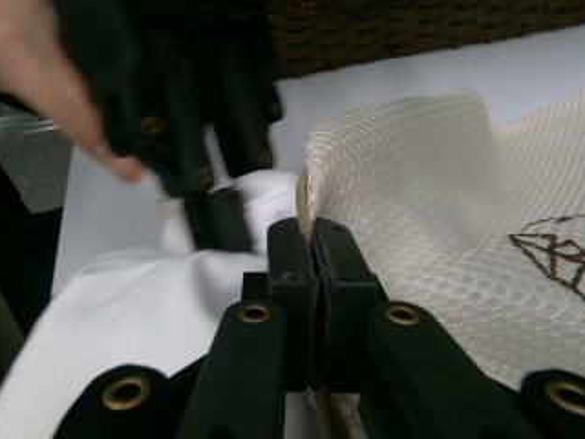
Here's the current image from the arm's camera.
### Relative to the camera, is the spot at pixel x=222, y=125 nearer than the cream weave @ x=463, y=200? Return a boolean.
true

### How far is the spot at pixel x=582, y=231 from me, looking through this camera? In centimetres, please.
21.7 centimetres, roughly.

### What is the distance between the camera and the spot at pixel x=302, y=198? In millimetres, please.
133 millimetres from the camera.

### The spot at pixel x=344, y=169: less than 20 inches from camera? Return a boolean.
true

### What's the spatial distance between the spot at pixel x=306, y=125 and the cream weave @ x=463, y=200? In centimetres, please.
About 12.6 centimetres apart.

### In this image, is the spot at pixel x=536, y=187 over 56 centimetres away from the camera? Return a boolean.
false

